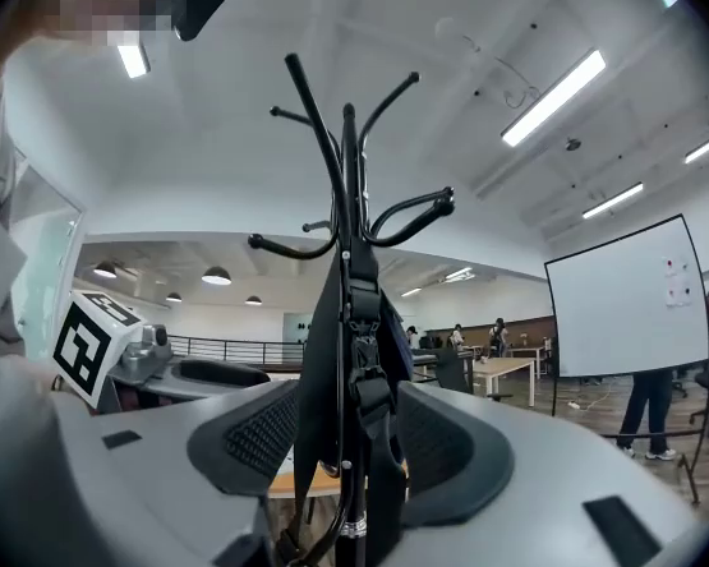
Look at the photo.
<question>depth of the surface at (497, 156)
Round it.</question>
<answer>~2.1 m</answer>
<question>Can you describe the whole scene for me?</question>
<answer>A wide-angle view from a gripper shows a black coat rack with curved hooks and a buckled black strap hanging from it. Behind it is a bright indoor workspace with wooden tables, a railing, a whiteboard and a few people. Long lights are mounted on the white ceiling, and domed lamps hang further back.</answer>
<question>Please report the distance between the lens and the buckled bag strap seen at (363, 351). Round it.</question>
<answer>~0.2 m</answer>
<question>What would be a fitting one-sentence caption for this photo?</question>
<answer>A black coat rack with a strap hanging from it stands in front of a gripper in a bright, open workspace.</answer>
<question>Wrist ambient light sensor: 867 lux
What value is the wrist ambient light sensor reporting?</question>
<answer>The wrist ambient light sensor is reporting 867 lux.</answer>
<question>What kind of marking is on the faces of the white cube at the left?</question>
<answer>Black-and-white square fiducial patterns</answer>
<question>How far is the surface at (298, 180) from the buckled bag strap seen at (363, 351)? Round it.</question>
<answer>~2.2 m</answer>
